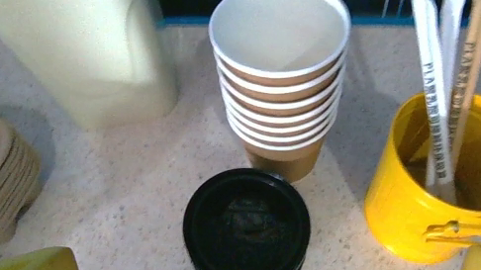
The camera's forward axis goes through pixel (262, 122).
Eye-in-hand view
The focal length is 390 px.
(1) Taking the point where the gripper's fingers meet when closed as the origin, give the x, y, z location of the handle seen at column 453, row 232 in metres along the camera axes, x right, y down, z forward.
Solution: (0.122, 0.037, 0.155)
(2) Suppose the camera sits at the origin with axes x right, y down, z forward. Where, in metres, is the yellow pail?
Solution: (0.111, 0.074, 0.265)
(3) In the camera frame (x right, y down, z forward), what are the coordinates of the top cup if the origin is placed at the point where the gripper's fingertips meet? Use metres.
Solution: (0.011, -0.103, 0.192)
